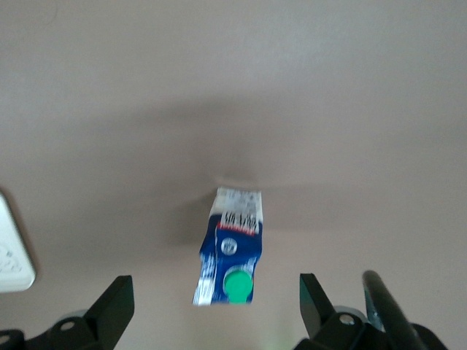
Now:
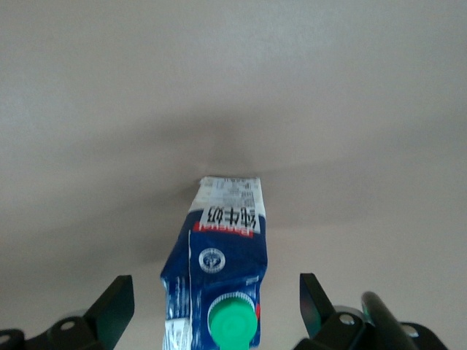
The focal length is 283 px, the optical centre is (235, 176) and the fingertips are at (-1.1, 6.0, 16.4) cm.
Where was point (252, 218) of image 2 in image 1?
[253, 223]
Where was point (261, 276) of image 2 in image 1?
[257, 258]
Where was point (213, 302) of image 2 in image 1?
[228, 271]
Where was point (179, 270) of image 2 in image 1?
[210, 249]
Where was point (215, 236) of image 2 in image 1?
[231, 232]
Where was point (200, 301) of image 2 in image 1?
[220, 270]
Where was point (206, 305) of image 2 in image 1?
[223, 273]
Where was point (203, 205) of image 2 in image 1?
[220, 210]
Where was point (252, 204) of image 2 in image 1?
[254, 212]
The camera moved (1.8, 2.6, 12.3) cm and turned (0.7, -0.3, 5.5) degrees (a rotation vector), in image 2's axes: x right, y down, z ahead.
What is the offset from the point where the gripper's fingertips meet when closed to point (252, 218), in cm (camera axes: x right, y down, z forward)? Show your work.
Same point in image 1: (253, 223)
Lens distortion: small
With the camera's turn undone = (253, 223) rotated by (-0.7, 0.3, -5.5) degrees = (259, 225)
Shift in x = 259 - 252 = 7 px, too small to triangulate
Estimated depth ~ 24.8 cm
Right of the camera = (x - centre x) * depth / focal length = (252 - 235) * 24.8 / 283 = 1.5 cm
Down from the camera = (y - centre y) * depth / focal length = (218 - 176) * 24.8 / 283 = 3.7 cm
Offset = (right, down, depth) - fingertips = (1.5, 3.7, 24.8) - (-1.1, 6.0, 16.4) = (2.6, -2.3, 8.4) cm
Between the fingers? no
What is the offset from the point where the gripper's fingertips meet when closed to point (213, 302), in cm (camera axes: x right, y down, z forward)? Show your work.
Same point in image 1: (228, 271)
Lens distortion: small
With the camera's turn undone = (228, 271) rotated by (-0.7, 0.3, -5.5) degrees = (239, 275)
Shift in y = 275 - 302 = -27 px
Pixels from centre = 275 - 176 = 99 px
Depth = (focal length * move down - pixels from centre * move ahead) / shift = (283 * 2.6 - 99 * 12.3) / (-27) = (735.8 - 1217.7) / (-27) = -481.9 / (-27) = 17.8 cm
Right of the camera = (x - centre x) * depth / focal length = (213 - 235) * 17.8 / 283 = -1.4 cm
Down from the camera = (y - centre y) * depth / focal length = (302 - 176) * 17.8 / 283 = 7.9 cm
Offset = (right, down, depth) - fingertips = (-1.4, 7.9, 17.8) - (-1.1, 6.0, 16.4) = (-0.3, 1.9, 1.4) cm
Between the fingers? no
